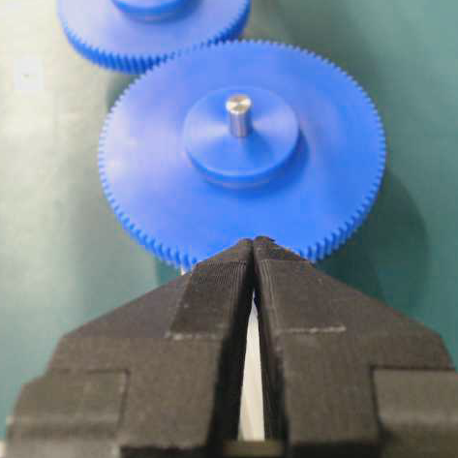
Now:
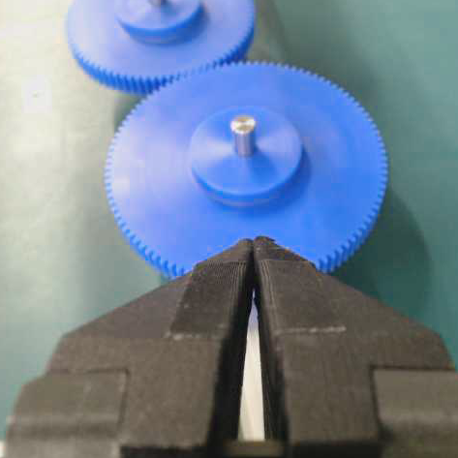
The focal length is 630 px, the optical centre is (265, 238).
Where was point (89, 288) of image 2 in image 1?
[83, 272]
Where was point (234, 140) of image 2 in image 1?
[230, 121]
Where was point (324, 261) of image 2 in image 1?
[321, 244]
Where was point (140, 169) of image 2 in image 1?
[134, 151]
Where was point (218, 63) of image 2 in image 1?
[213, 41]
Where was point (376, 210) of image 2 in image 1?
[374, 192]
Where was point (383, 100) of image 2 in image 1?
[383, 79]
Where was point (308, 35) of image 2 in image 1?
[306, 12]
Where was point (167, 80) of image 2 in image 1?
[160, 59]
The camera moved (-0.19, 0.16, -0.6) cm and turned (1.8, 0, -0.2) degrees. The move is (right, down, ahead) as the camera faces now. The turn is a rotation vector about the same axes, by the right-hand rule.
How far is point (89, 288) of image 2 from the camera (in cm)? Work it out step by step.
Match in image 1: (83, 272)
Lens distortion: small
Corrected for the turn = (83, 272) rotated by (-1.8, 0, 0.2) degrees = (82, 291)
Shift in x = 82 − 89 = -7 px, too small to triangulate
Depth by eye ≈ 35.6 cm
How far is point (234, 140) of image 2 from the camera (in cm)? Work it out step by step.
Match in image 1: (230, 121)
Lens distortion: small
Corrected for the turn = (230, 121) rotated by (-1.8, 0, 0.2) degrees = (231, 141)
Shift in x = 231 − 234 = -3 px, too small to triangulate
Depth by eye ≈ 32.2 cm
